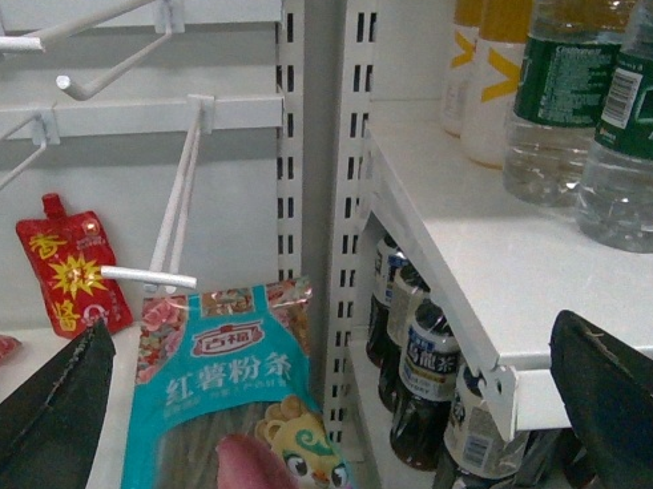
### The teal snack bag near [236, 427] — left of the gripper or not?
yes

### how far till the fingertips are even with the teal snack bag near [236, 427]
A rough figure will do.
0.23 meters

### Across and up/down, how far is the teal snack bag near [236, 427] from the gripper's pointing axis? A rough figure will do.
left: 0.05 meters; down: 0.31 meters

